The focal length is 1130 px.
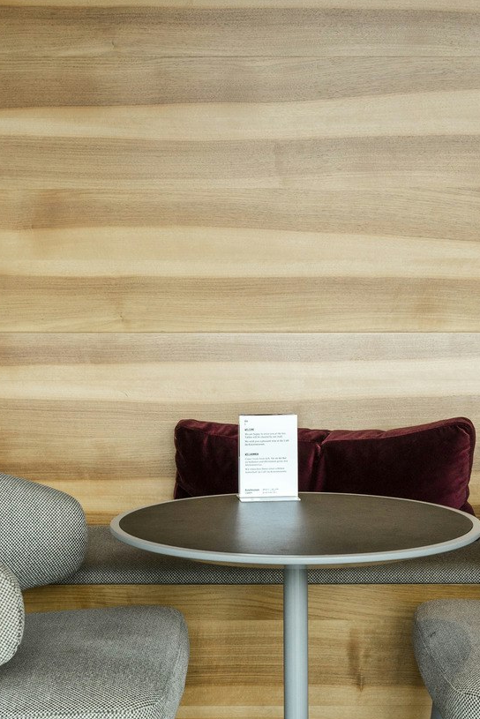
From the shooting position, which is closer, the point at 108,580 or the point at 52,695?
the point at 52,695

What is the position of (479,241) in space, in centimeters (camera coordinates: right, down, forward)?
(73, -36, 339)

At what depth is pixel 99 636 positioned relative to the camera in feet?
7.90

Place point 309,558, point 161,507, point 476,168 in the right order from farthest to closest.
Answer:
point 476,168
point 161,507
point 309,558

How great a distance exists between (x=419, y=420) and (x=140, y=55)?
4.56 feet

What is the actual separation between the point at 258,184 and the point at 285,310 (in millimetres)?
390

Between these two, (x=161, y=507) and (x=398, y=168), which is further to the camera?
(x=398, y=168)

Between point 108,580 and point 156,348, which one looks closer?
point 108,580

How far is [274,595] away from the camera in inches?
114

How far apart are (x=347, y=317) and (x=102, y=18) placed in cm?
117

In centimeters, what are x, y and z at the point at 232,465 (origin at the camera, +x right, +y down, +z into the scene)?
(-2, 29, 316)

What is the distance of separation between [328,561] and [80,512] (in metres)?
0.94

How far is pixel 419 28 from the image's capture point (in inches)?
133

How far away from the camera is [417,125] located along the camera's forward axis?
3383 mm

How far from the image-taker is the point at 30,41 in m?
3.46

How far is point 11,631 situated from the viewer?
6.83 ft

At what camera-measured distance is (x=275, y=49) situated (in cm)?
340

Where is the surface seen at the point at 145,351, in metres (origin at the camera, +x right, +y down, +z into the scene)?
(-0.28, -0.03, 3.42)

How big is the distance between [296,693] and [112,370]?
1.39 meters

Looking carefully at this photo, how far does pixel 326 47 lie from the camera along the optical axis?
11.1 ft

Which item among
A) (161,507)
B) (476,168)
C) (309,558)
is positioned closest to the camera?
(309,558)

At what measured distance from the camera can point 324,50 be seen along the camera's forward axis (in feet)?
11.1

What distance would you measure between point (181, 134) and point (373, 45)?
64 cm
